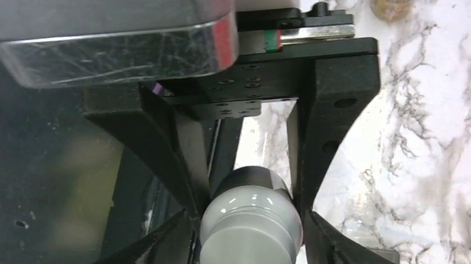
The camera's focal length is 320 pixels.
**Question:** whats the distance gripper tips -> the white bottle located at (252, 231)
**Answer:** 2.8 cm

